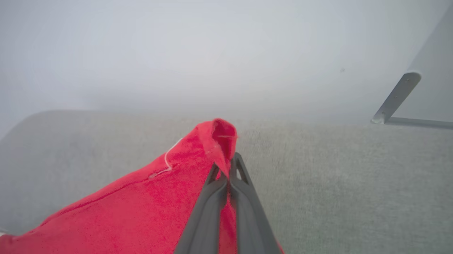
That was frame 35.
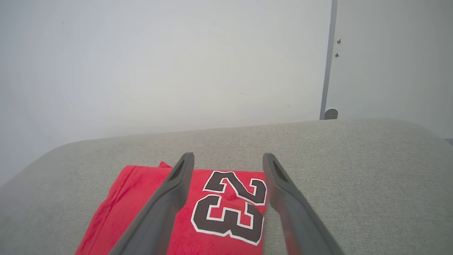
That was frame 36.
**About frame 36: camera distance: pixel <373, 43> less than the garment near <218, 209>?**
Nope.

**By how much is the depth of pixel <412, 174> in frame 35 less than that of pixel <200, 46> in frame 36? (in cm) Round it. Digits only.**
36

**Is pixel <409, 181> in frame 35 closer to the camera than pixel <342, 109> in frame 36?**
Yep.

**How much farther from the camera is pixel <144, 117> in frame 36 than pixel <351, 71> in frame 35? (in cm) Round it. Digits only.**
40

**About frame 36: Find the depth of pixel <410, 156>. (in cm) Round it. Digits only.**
27

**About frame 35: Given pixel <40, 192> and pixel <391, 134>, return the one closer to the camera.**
pixel <391, 134>

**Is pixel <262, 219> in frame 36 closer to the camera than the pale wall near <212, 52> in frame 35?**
Yep.

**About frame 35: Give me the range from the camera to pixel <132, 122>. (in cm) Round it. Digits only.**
33

